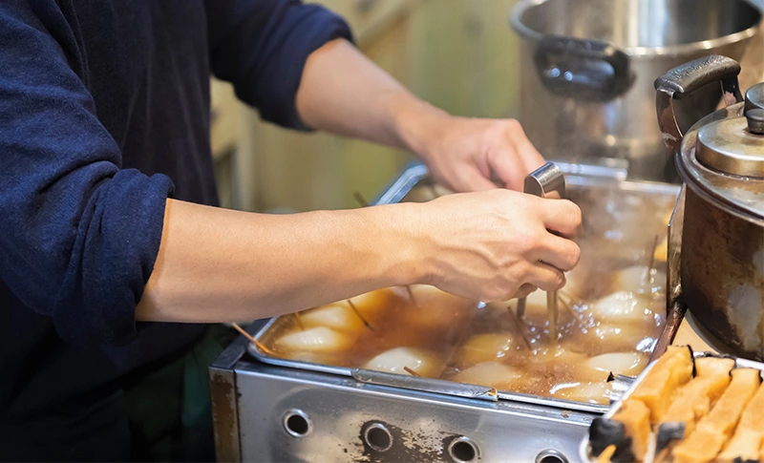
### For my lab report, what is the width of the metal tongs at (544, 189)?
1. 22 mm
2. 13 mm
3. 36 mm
3

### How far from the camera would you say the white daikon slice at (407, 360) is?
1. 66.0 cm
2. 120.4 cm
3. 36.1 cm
2

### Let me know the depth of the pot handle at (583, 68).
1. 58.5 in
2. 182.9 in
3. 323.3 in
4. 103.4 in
1

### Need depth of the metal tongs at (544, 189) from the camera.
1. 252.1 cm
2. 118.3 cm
2

